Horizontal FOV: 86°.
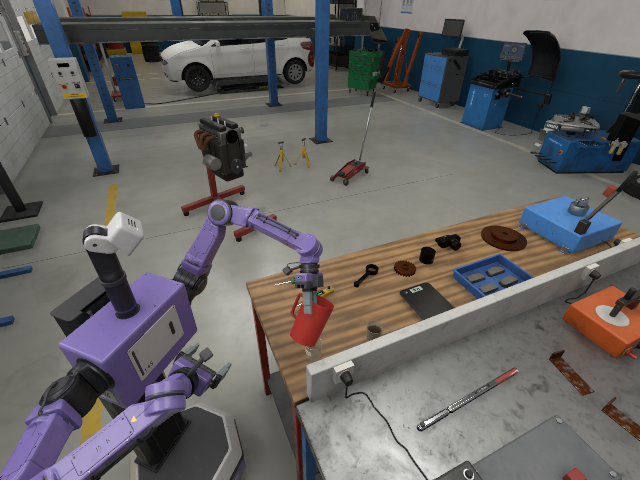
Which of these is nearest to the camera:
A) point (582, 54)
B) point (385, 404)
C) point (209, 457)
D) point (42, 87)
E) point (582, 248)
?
point (385, 404)

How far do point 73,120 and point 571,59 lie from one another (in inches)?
357.88

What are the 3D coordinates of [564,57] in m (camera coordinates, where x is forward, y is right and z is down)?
(5.748, 4.126, -3.080)

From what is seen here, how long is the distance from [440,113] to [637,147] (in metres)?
3.555

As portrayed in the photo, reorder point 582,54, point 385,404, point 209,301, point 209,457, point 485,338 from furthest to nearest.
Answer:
point 582,54, point 209,301, point 209,457, point 485,338, point 385,404

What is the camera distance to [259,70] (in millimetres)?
8773

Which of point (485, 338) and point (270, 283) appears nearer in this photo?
point (485, 338)

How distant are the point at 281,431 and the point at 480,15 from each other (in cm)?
836.1

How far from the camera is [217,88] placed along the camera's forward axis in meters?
9.171

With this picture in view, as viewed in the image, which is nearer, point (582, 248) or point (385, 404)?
point (385, 404)

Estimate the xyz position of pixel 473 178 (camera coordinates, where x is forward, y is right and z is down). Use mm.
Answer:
(4711, 2123, -851)

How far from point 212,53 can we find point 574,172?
7818 mm

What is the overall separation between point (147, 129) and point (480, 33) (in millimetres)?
6928

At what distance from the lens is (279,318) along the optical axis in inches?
56.58

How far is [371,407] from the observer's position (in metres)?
1.128

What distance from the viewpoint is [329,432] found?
1.062 m

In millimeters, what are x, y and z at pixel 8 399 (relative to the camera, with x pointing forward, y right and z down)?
(2063, -1887, 966)

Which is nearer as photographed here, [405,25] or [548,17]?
[548,17]

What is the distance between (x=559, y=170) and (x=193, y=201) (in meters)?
4.988

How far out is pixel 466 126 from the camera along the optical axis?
665.7 cm

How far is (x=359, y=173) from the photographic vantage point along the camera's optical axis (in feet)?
15.753

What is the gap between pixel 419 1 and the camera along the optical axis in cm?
836.1

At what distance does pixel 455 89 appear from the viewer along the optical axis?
760.4cm
